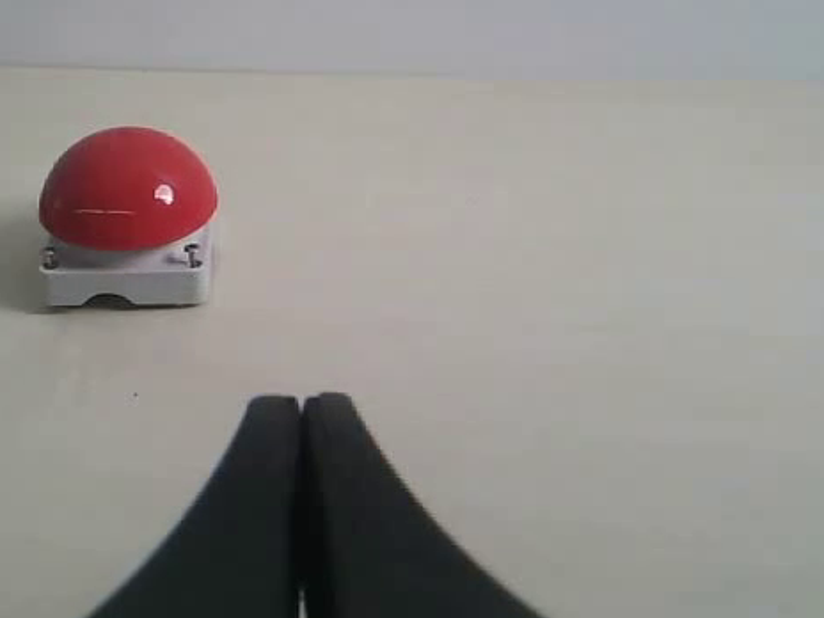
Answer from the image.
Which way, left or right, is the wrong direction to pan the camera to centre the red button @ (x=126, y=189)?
right
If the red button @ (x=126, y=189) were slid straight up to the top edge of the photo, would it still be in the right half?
no
